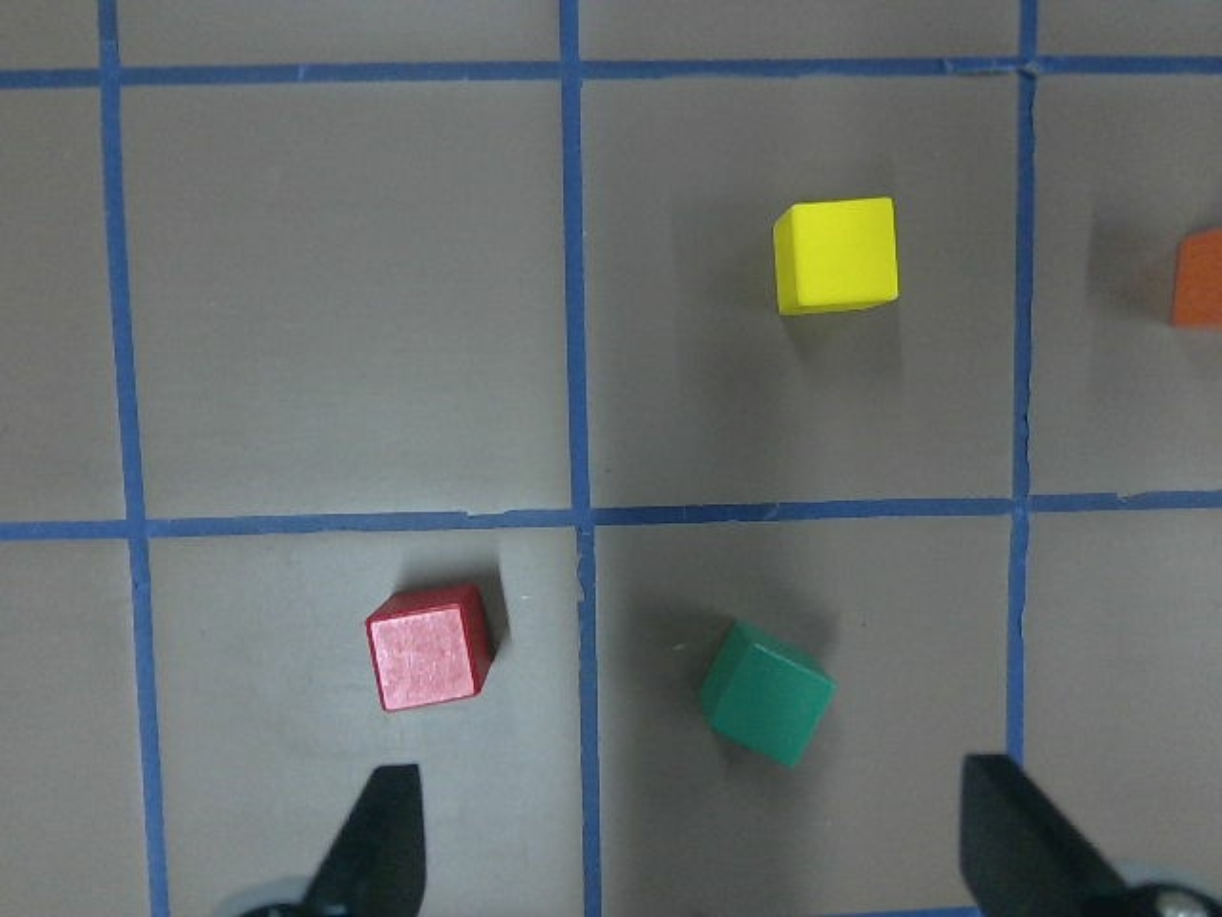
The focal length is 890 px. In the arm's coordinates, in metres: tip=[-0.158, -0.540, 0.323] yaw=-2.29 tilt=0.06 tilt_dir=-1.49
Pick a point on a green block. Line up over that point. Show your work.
Green block: pixel (766, 696)
Where the gripper would land: (621, 524)
Offset right in the image ≈ 0.069 m
Offset up in the image ≈ -0.082 m
Image right, in the arm's axes = (cos(yaw), sin(yaw)) = (cos(-2.29), sin(-2.29)) = (-0.659, -0.752)
Image up, in the arm's axes = (-sin(yaw), cos(yaw)) = (0.752, -0.659)
Move = offset right * image right + offset up * image up = 0.069 * (-0.659, -0.752) + (-0.082) * (0.752, -0.659) = (-0.107, 0.002) m
New position = tip + move = (-0.158, -0.540) + (-0.107, 0.002) = (-0.265, -0.538) m
Distance to move = sqrt((-0.107)^2 + 0.002^2) = 0.107 m
Lined up to begin with (within 0.02 m)? 0.107 >= 0.02, so no
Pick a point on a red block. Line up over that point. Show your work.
Red block: pixel (430, 644)
Where the gripper would land: (621, 524)
Offset right in the image ≈ -0.097 m
Offset up in the image ≈ -0.050 m
Image right, in the arm's axes = (cos(yaw), sin(yaw)) = (cos(-2.29), sin(-2.29)) = (-0.659, -0.752)
Image up, in the arm's axes = (-sin(yaw), cos(yaw)) = (0.752, -0.659)
Move = offset right * image right + offset up * image up = -0.097 * (-0.659, -0.752) + (-0.050) * (0.752, -0.659) = (0.026, 0.106) m
New position = tip + move = (-0.158, -0.540) + (0.026, 0.106) = (-0.132, -0.434) m
Distance to move = sqrt(0.026^2 + 0.106^2) = 0.109 m
Lined up to begin with (within 0.02 m)? 0.109 >= 0.02, so no
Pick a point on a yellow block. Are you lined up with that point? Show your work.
Yellow block: pixel (837, 266)
Where the gripper would land: (621, 524)
Offset right in the image ≈ 0.106 m
Offset up in the image ≈ 0.130 m
Image right, in the arm's axes = (cos(yaw), sin(yaw)) = (cos(-2.29), sin(-2.29)) = (-0.659, -0.752)
Image up, in the arm's axes = (-sin(yaw), cos(yaw)) = (0.752, -0.659)
Move = offset right * image right + offset up * image up = 0.106 * (-0.659, -0.752) + 0.130 * (0.752, -0.659) = (0.028, -0.165) m
New position = tip + move = (-0.158, -0.540) + (0.028, -0.165) = (-0.130, -0.705) m
Distance to move = sqrt(0.028^2 + (-0.165)^2) = 0.167 m
Lined up (within 0.02 m)? 0.167 >= 0.02, so no
